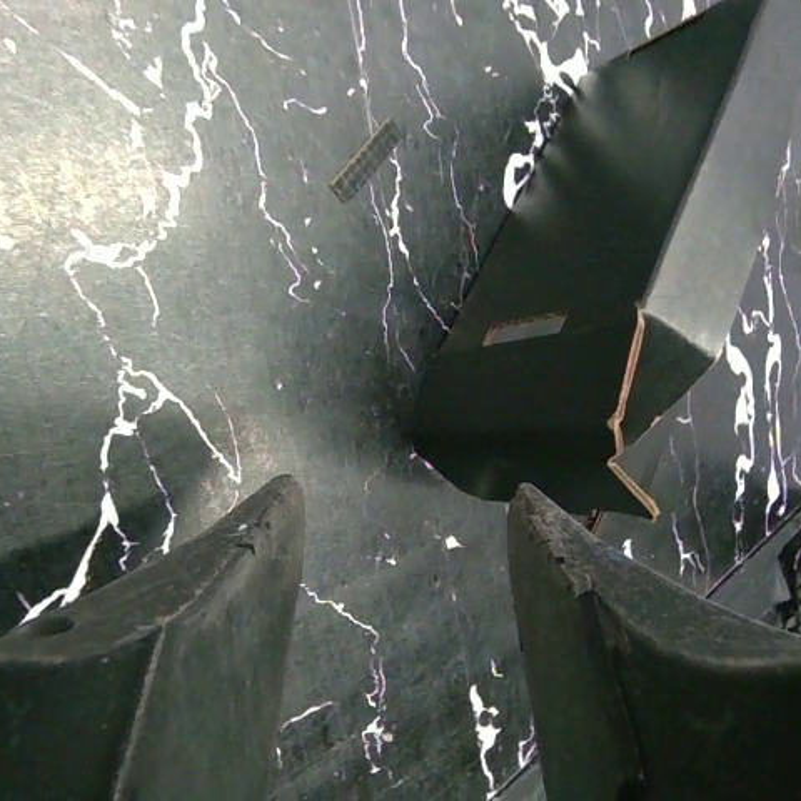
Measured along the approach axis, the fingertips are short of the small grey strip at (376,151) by 10.5 centimetres.
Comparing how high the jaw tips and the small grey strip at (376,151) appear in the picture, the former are lower.
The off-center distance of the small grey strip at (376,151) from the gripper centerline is 0.8 centimetres left.
